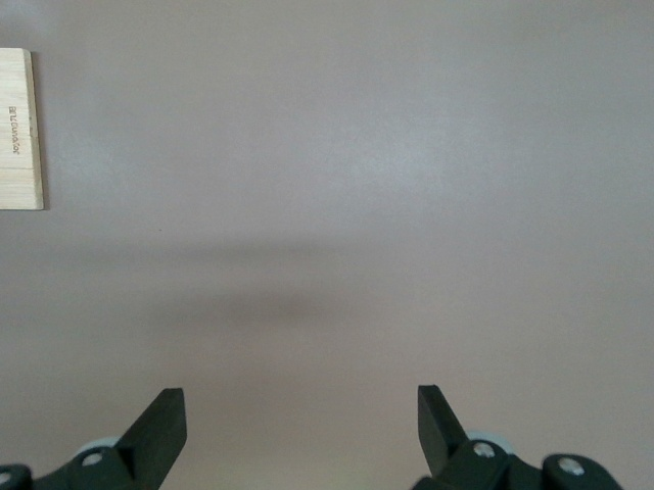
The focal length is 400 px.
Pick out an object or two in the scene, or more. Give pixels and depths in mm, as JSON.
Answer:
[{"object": "board", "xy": [20, 127], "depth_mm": 587}]

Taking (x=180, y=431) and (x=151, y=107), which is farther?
(x=151, y=107)

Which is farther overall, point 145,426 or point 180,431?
point 180,431

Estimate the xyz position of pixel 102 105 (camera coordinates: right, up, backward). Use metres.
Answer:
(-0.348, 0.216, -0.601)

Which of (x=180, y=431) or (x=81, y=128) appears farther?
(x=81, y=128)

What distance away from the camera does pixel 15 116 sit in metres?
0.585

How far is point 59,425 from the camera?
0.678 metres

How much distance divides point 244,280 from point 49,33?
472mm

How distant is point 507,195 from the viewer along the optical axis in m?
0.604

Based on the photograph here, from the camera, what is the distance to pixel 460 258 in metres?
0.620

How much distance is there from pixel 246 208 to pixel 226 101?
0.539 ft

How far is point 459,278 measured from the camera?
625 millimetres

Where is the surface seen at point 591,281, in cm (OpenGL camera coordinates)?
(41.4, -5.5, -62.0)

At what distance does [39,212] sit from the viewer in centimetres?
62.6

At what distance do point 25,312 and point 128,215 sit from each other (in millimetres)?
247

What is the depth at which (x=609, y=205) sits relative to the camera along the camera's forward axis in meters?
0.602

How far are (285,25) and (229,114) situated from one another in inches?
6.10

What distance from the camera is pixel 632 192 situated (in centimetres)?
59.8
